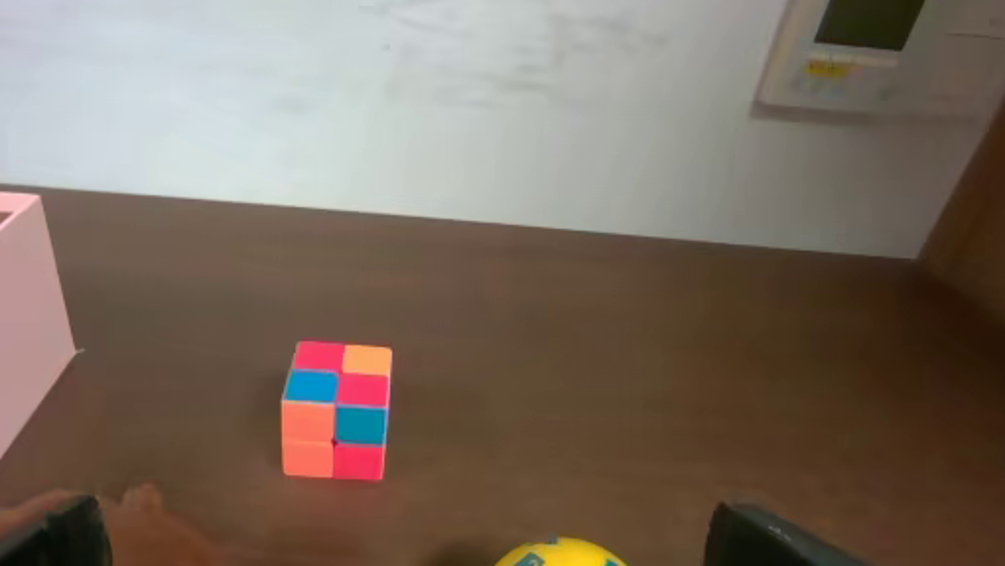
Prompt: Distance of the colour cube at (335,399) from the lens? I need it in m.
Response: 0.306 metres

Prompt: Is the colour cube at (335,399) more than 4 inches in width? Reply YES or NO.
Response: NO

